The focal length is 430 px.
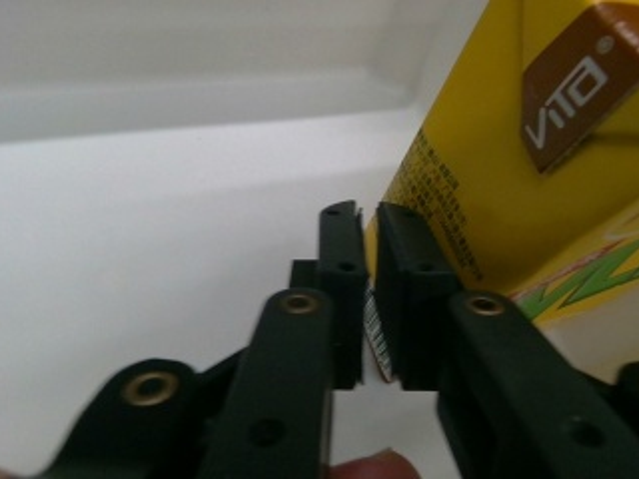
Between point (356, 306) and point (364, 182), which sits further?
point (364, 182)

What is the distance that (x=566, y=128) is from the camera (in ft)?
0.20

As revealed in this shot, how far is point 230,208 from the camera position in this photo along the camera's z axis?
158mm

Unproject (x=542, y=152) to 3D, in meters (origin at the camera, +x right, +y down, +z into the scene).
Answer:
(0.035, -0.014, 0.067)

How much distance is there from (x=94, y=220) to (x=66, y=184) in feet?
0.06

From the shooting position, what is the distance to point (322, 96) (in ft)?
0.65

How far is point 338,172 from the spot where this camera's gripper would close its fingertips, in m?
0.07

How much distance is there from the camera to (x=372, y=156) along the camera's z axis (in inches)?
7.26

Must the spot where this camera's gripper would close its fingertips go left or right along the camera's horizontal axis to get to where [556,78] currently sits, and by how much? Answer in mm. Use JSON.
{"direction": "right", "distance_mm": 20}

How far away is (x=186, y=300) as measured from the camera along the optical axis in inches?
5.42

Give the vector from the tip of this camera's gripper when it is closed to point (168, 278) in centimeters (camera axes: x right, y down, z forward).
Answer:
(-6.3, 0.6, 2.8)

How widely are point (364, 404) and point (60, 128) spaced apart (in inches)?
5.67

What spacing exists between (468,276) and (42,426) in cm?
11.2

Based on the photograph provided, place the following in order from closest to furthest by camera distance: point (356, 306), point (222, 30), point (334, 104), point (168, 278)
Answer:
point (356, 306) → point (168, 278) → point (222, 30) → point (334, 104)

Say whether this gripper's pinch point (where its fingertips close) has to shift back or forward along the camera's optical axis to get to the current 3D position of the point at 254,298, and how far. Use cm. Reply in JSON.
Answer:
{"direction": "forward", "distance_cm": 3.0}

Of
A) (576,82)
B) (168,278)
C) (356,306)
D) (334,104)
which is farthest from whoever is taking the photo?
(334,104)

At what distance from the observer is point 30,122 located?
15.8cm

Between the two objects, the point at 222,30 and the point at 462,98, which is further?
the point at 222,30

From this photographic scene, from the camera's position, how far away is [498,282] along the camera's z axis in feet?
0.27

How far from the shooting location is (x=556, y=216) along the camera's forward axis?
0.217 feet

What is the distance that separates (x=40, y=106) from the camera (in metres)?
0.16

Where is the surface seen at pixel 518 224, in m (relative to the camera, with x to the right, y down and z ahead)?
(0.035, -0.003, 0.074)

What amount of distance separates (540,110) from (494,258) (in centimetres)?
2.8

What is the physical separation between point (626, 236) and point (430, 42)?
0.14 m

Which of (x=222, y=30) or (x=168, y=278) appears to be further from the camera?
(x=222, y=30)

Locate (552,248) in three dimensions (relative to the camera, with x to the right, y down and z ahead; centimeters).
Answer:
(3.7, 0.1, 6.8)

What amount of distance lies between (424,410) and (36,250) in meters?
0.13
